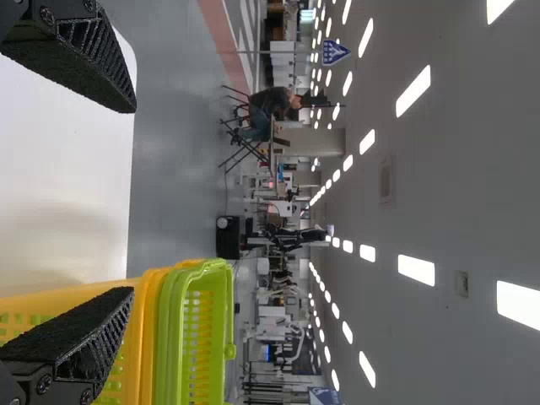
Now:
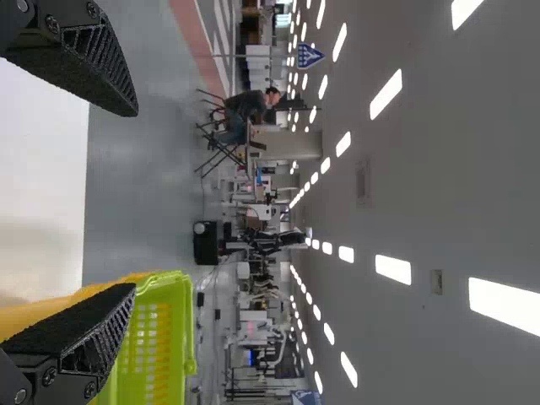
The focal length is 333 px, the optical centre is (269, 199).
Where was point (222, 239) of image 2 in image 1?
[244, 234]
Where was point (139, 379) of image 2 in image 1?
[183, 361]
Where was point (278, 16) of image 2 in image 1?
[302, 11]
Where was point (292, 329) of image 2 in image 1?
[309, 326]
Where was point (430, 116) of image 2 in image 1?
[460, 113]
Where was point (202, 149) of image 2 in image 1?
[226, 145]
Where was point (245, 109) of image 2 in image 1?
[268, 105]
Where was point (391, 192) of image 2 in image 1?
[416, 191]
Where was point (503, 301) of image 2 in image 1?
[533, 306]
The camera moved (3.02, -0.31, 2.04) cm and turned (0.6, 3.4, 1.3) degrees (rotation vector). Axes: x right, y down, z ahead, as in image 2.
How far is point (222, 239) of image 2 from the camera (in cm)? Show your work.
In image 1: (244, 234)
Lens distortion: small
Corrected for the turn = (244, 234) rotated by (-0.6, -3.4, -1.3) degrees = (225, 239)
Disparity in x = 225 − 222 = 3 px, too small to triangulate
Depth by eye ≈ 469.1 cm
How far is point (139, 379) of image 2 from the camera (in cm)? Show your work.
In image 1: (183, 361)
Lens distortion: small
Corrected for the turn = (183, 361) rotated by (-0.6, -3.4, -1.3) degrees = (165, 370)
Disparity in x = 165 − 139 = 26 px
Pixels from centre = 165 − 269 = -104 px
Depth = (focal length × move right − pixels from centre × move ahead) ÷ disparity = (333 × 3.02 − (-104) × 2.04) ÷ 26 = (1005.66 − (-212.16)) ÷ 26 = 1217.82 ÷ 26 = 46.8 cm
